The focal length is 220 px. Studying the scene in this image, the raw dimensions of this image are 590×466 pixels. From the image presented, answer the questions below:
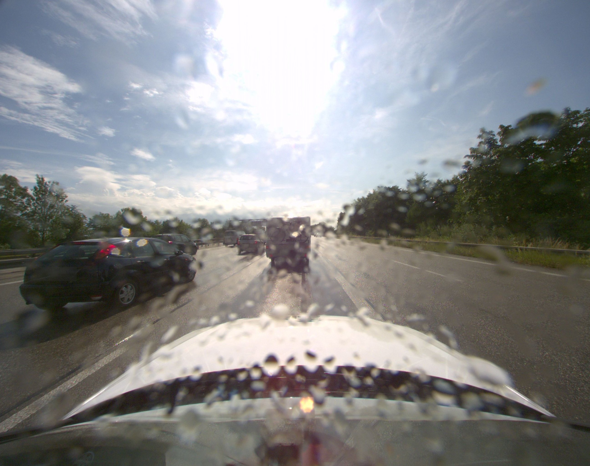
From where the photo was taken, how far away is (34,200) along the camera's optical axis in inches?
1192

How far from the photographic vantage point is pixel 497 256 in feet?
37.6

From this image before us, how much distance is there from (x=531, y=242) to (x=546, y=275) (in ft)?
23.7

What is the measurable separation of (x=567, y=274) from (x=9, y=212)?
2100 inches

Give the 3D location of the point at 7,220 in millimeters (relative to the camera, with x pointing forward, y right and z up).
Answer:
(31502, -41649, 1530)

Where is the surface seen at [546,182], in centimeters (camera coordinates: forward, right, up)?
(1304, 1461, 286)

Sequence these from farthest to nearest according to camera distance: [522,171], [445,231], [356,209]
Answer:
1. [356,209]
2. [445,231]
3. [522,171]

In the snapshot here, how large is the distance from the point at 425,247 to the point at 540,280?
12.0 m

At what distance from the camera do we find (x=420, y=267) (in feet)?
30.6

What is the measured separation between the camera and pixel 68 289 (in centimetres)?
380

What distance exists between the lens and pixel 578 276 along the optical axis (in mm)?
7235

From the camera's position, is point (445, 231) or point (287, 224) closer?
point (287, 224)

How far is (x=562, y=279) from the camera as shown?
673 centimetres

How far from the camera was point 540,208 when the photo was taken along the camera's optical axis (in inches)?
523

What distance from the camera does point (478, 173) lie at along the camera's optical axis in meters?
15.1

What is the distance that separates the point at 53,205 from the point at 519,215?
175ft

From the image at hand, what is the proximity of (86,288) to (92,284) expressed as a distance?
10 cm

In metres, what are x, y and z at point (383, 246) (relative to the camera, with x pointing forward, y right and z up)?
(24.07, 9.24, -1.55)

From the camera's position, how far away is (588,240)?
1065 centimetres

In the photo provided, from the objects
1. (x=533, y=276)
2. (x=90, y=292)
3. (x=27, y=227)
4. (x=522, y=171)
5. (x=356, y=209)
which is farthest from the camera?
(x=356, y=209)

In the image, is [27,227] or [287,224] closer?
[287,224]

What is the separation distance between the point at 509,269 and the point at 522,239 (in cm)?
677

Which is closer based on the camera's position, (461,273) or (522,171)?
(461,273)
